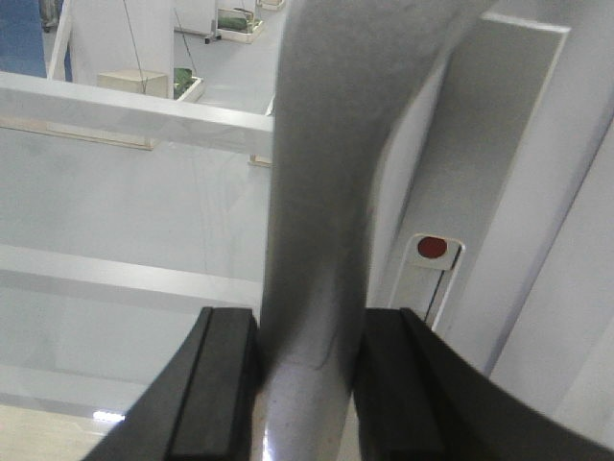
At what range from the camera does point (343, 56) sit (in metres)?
0.067

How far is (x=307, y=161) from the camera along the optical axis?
0.079m

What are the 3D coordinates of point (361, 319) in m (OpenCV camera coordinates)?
(0.011, 0.023, 0.101)

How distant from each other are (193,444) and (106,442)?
13mm

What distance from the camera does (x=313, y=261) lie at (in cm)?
8.9

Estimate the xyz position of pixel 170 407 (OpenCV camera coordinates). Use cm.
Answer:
(-2.3, 3.2, 8.0)

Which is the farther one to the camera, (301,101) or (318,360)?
(318,360)

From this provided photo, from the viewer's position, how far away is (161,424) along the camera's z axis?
75 mm

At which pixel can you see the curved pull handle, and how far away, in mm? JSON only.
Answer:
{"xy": [322, 172], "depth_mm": 79}

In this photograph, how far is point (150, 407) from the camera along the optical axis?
8.0 cm

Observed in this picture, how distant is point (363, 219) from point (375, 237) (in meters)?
0.126

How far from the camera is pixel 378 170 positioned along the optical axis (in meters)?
0.080

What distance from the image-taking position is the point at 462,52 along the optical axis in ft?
0.587

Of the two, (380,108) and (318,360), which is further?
(318,360)

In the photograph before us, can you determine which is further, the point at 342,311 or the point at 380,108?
the point at 342,311

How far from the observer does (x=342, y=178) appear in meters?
0.079

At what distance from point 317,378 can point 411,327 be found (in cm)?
2.3
